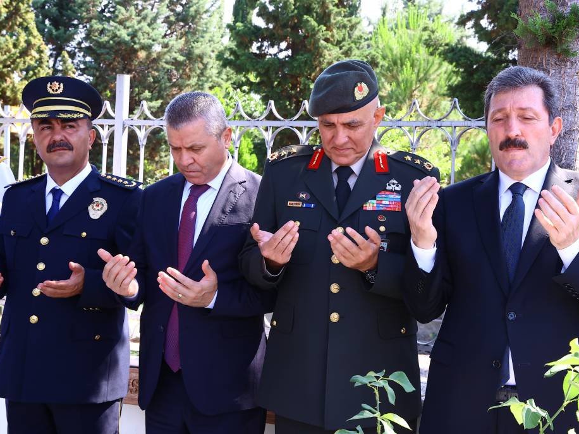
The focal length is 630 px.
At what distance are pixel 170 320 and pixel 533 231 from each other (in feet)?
4.93

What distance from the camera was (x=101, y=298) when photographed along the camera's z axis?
2749 mm

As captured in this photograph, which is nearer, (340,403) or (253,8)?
(340,403)

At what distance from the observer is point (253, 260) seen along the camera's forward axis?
7.81 feet

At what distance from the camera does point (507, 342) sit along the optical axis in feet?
6.79

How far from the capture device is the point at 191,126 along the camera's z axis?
8.76 ft

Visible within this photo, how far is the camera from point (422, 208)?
206cm

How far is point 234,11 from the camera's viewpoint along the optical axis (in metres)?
23.3

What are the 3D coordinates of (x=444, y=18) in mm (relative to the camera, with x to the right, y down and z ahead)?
(9125, -11717, 36720)

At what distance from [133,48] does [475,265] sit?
2680 centimetres

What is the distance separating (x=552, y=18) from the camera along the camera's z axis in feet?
10.9

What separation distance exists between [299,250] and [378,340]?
45cm

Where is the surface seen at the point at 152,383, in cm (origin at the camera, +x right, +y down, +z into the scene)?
(-57, 69, 259)

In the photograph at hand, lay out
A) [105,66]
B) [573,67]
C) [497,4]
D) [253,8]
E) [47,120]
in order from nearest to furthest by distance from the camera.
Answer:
[47,120]
[573,67]
[497,4]
[253,8]
[105,66]

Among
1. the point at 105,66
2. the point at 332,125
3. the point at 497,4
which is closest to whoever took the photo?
the point at 332,125

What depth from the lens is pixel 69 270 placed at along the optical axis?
9.41ft

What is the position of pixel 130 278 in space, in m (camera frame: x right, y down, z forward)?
(-0.64, 0.25, 2.52)

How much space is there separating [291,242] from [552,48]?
7.49ft

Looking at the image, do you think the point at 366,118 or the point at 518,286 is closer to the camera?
the point at 518,286

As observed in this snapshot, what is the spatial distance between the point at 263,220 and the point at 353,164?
0.43 meters

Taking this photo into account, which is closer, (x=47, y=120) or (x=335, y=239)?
(x=335, y=239)

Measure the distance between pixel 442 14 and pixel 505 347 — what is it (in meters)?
38.1

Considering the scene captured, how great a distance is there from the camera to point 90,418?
2.80 meters
